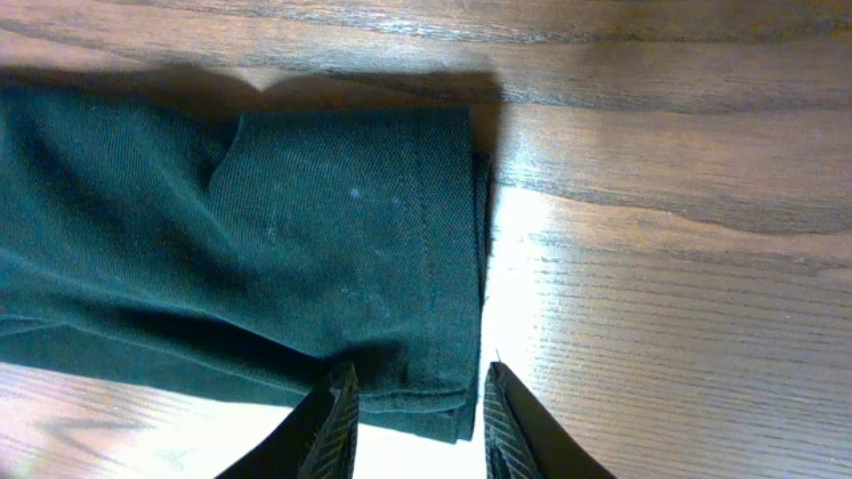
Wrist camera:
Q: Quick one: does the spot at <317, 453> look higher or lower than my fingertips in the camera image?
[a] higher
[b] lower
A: [b] lower
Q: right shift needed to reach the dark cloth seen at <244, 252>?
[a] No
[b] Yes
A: [a] No
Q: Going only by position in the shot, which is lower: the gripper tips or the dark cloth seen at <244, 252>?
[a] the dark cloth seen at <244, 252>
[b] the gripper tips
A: [b] the gripper tips
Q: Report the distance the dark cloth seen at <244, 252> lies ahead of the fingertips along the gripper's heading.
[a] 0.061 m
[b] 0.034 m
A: [a] 0.061 m
